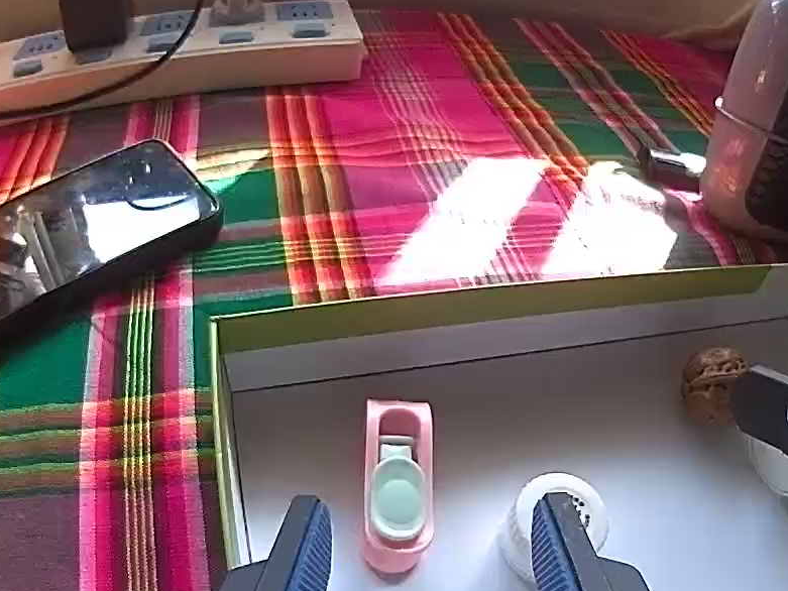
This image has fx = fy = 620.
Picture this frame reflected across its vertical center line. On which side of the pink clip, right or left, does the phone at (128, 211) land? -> right
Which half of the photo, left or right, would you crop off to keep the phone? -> right
